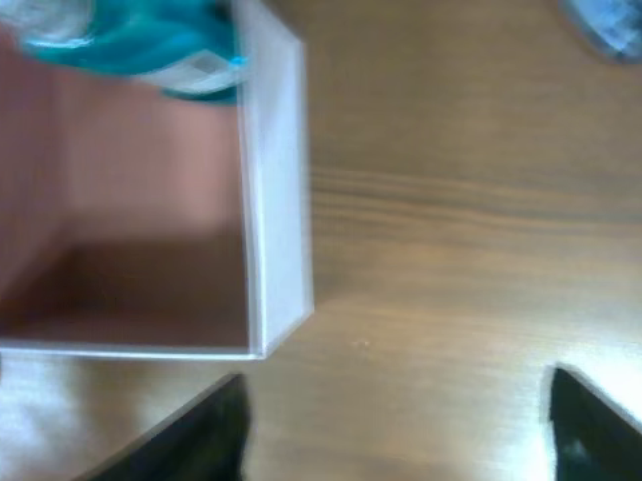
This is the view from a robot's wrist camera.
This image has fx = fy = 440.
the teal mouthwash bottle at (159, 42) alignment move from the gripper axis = left 0.096 metres, then up 0.072 metres
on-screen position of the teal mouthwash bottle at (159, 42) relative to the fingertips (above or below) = above
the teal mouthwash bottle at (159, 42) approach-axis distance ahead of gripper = 0.129 metres
